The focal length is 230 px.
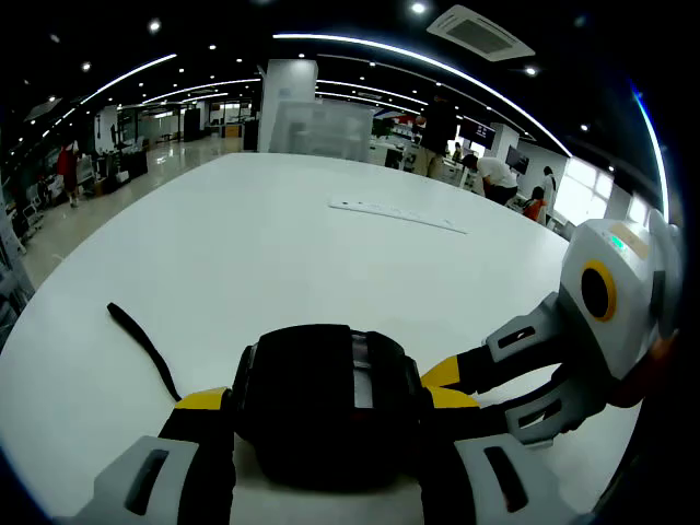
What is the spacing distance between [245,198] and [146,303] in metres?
0.277

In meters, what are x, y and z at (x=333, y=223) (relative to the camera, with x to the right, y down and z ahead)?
(-0.009, -0.082, 0.346)

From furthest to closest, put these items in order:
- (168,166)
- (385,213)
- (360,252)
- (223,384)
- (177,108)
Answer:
(177,108), (168,166), (385,213), (360,252), (223,384)

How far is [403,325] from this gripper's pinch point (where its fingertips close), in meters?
0.107

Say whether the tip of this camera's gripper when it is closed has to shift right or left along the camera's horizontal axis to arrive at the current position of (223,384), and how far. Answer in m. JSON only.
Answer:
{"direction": "left", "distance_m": 0.084}

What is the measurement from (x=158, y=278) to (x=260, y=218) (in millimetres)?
180

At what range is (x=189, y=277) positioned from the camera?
21.0cm

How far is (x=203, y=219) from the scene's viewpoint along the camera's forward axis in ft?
1.019

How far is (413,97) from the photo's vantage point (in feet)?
15.473

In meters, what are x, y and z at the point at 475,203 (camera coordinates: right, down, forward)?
(0.484, -0.262, 0.691)

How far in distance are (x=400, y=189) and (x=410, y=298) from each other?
44.8cm

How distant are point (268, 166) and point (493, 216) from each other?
28.79 inches

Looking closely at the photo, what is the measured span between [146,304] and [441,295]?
317 millimetres

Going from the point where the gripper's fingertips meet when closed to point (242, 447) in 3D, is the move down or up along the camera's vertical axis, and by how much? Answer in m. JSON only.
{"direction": "down", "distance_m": 0.045}

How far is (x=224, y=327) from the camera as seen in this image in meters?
0.173

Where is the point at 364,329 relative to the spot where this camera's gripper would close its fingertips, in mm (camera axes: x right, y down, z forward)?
(19, -14, 80)

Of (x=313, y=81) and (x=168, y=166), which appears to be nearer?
(x=168, y=166)

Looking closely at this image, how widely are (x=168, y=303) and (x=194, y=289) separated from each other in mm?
31

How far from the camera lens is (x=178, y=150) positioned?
3.777m

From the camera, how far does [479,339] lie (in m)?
0.202

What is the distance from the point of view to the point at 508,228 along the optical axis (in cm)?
56.0

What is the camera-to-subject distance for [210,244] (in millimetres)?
261

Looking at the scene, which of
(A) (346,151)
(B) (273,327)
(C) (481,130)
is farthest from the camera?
(C) (481,130)

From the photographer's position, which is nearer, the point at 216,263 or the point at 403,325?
the point at 403,325

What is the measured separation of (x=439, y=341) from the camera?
19.5cm

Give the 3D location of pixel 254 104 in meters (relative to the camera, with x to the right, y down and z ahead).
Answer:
(-2.081, -4.277, 4.270)

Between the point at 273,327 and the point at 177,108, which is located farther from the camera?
the point at 177,108
